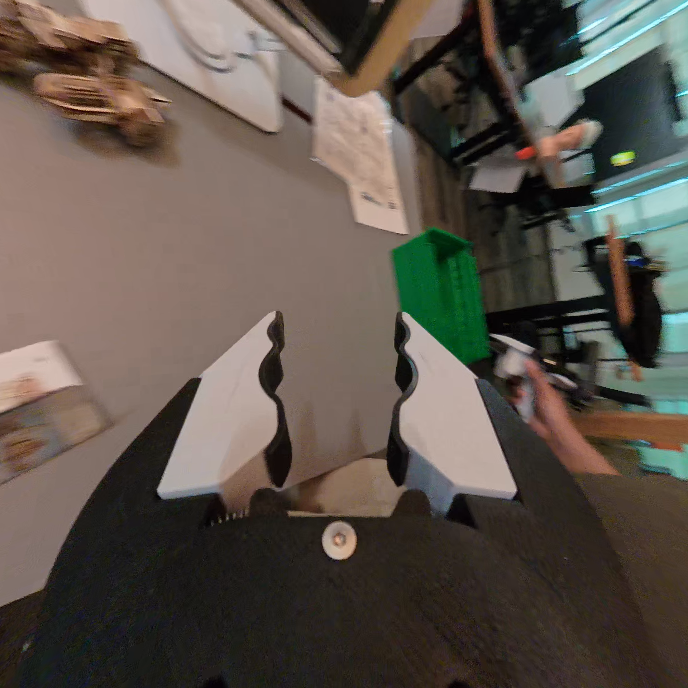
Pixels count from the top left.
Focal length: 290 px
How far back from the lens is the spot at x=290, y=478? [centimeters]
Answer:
39.5 centimeters
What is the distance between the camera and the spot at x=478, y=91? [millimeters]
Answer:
3812 millimeters
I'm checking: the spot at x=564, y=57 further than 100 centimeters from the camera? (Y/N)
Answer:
Y
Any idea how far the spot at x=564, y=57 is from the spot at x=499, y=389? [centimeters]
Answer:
281.5 centimeters
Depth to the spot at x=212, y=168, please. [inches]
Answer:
14.5 inches
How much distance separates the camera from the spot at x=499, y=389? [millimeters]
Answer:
2928 millimeters
